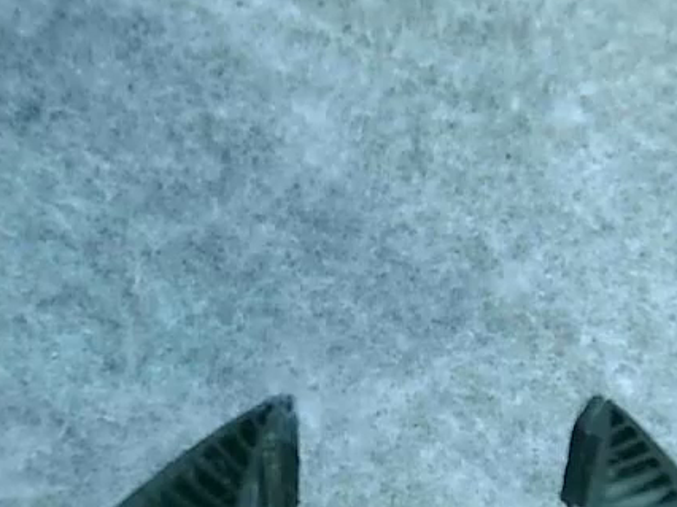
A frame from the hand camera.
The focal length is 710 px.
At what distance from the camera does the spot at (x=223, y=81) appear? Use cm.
~14.5 centimeters
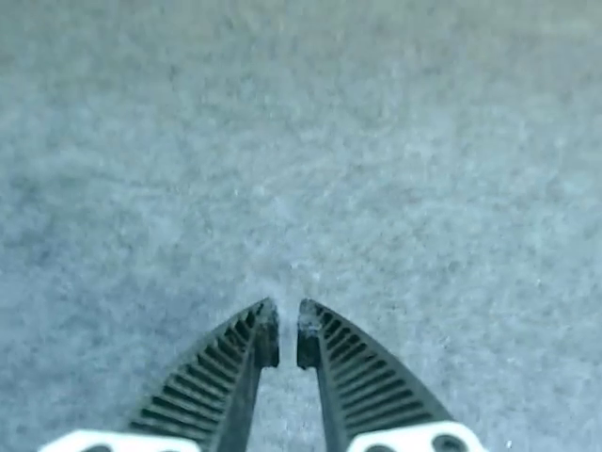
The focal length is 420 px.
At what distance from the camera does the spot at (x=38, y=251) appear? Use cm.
~20.2 centimeters
